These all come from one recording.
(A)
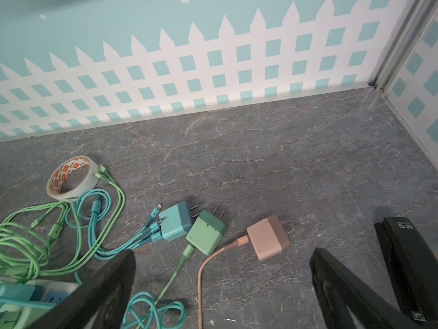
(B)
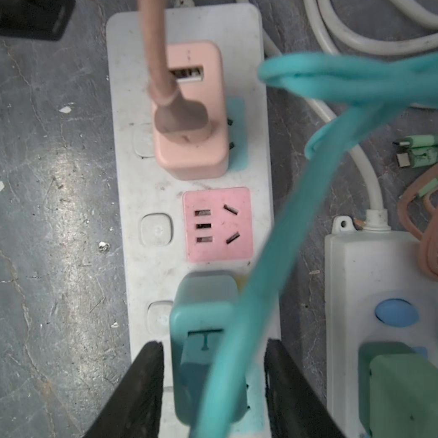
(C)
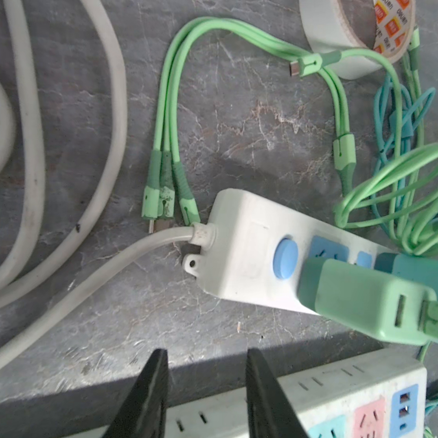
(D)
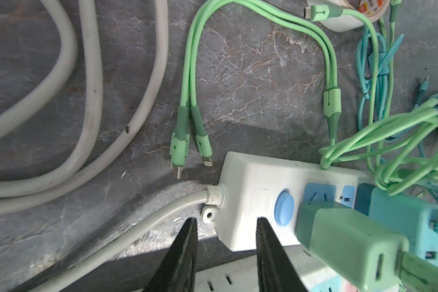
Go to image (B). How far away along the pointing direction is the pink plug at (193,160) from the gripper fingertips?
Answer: 3.9 cm
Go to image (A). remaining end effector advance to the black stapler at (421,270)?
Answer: 6.1 cm
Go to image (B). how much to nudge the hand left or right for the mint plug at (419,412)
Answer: 7.4 cm to the right
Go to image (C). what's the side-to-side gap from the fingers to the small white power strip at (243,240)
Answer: 1.8 cm to the right
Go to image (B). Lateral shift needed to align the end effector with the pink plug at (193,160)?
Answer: 0.9 cm to the left
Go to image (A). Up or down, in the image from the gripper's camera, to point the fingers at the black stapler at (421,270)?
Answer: down
